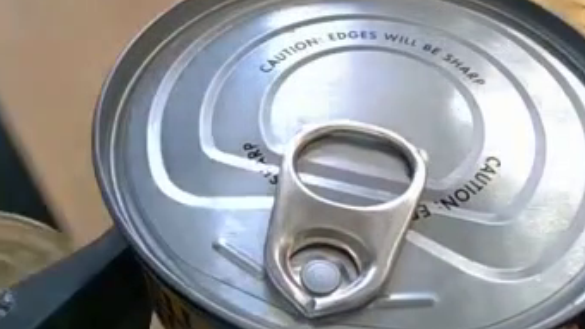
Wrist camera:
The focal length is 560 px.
Of the light-wood shelf at (98, 11) and the silver-lidded tin at (377, 200), the lower depth value goes to the silver-lidded tin.
The distance from the camera to the point at (55, 304) is 0.07 m.
The distance between the camera and the point at (534, 319) comes out to 0.07 m.
The distance between the camera and the point at (265, 185) comes out to 0.08 m.
Between the light-wood shelf at (98, 11) and the silver-lidded tin at (377, 200), the distance is 0.22 m.
In this image, the depth of the point at (458, 271) is roughly 0.07 m.
The distance between the camera and the point at (270, 248) comes out to 0.07 m.
The point at (326, 207) sits 0.08 m from the camera.
